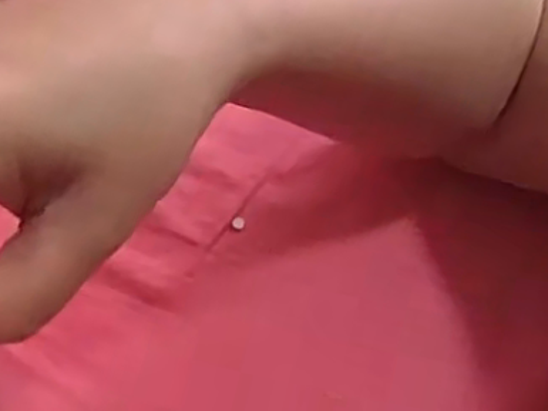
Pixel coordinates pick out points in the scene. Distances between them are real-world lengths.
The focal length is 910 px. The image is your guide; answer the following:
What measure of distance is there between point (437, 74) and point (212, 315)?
0.134 metres

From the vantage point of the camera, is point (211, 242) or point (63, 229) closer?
point (63, 229)

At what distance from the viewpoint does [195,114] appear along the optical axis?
8.93 inches

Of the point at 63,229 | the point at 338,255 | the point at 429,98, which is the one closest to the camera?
the point at 63,229

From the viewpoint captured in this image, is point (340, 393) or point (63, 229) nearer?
point (63, 229)

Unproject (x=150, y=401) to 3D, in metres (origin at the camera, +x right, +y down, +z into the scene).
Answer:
(-0.049, 0.077, 0.365)

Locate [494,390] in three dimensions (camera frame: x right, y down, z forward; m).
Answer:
(0.087, 0.073, 0.365)

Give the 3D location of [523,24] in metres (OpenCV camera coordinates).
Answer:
(0.101, -0.073, 0.364)

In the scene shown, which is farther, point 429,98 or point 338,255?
point 338,255

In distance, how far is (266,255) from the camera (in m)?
0.395

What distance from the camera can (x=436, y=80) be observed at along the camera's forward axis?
34.6 centimetres

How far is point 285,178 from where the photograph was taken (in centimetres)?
41.3

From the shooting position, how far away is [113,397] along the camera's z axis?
0.365 meters

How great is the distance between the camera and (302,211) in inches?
16.03

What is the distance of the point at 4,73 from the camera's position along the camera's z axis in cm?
19.5

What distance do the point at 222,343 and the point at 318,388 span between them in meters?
0.043

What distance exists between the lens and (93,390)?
366 mm

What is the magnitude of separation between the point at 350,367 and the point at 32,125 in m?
0.212

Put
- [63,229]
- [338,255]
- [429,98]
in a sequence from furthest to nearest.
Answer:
[338,255]
[429,98]
[63,229]

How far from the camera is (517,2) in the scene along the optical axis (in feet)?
1.192

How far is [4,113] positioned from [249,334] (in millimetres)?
205

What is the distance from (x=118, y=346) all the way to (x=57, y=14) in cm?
19.4

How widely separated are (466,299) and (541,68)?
99 millimetres
